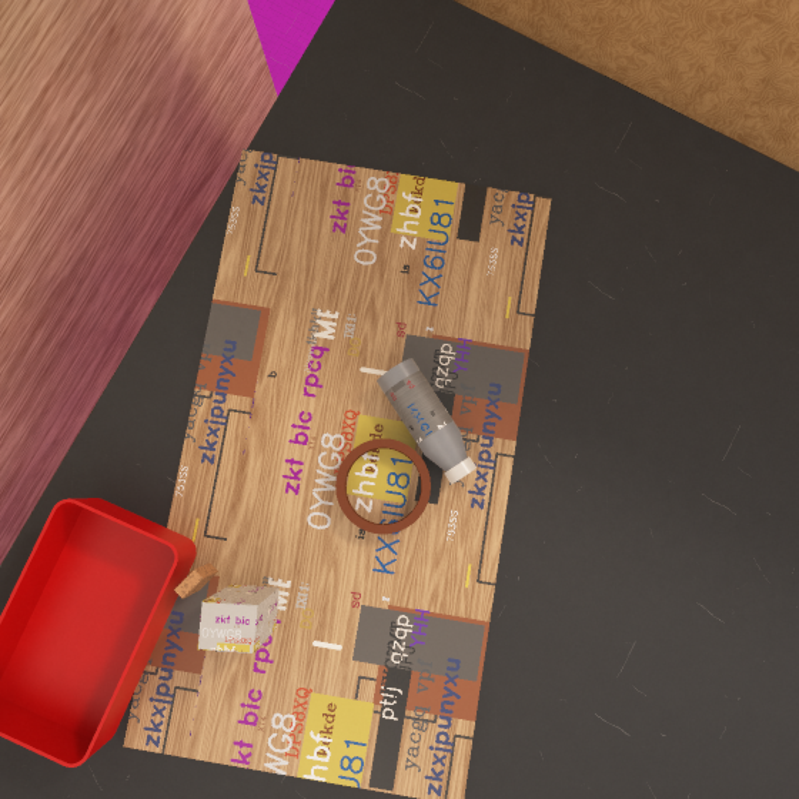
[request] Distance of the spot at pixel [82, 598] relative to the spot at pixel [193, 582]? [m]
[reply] 0.138
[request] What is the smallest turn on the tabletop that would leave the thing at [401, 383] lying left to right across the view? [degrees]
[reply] 57
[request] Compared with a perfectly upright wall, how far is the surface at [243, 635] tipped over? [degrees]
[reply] 90
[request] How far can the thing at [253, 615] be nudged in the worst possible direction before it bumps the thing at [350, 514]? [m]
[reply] 0.098
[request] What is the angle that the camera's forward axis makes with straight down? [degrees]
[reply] 7
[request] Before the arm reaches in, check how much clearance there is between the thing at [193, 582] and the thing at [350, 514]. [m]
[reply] 0.139
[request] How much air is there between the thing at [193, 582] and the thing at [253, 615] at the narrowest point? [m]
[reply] 0.018
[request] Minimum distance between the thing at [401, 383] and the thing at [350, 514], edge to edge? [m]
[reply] 0.004
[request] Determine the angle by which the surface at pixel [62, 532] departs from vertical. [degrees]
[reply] 1
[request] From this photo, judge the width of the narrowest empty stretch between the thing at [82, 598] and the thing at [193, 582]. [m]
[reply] 0.006
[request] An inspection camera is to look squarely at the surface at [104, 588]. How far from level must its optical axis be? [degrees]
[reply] 90
